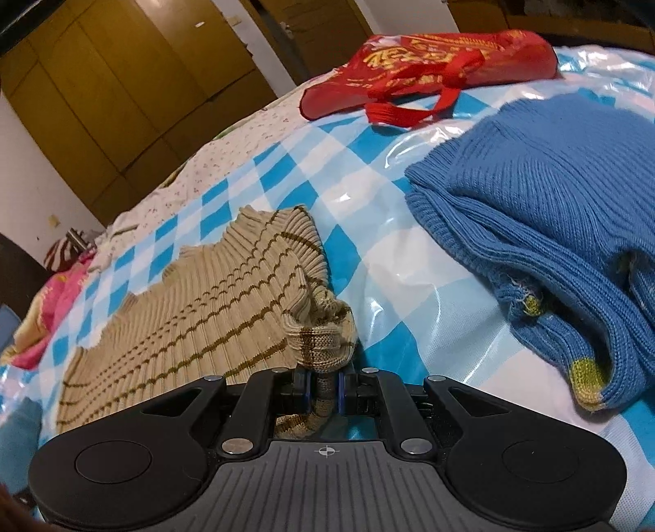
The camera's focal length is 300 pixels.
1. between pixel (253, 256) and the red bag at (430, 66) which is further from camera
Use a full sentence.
From the camera's viewpoint, the farther of pixel (253, 256) and the red bag at (430, 66) is the red bag at (430, 66).
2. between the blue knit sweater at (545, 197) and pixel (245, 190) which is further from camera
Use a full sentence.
From the camera's viewpoint, the farther of the blue knit sweater at (545, 197) and pixel (245, 190) is pixel (245, 190).
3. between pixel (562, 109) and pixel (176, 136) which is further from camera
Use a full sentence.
From the camera's viewpoint, the farther of pixel (562, 109) and pixel (176, 136) is pixel (176, 136).
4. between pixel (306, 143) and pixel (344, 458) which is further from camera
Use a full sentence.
From the camera's viewpoint, the farther of pixel (306, 143) and pixel (344, 458) is pixel (306, 143).
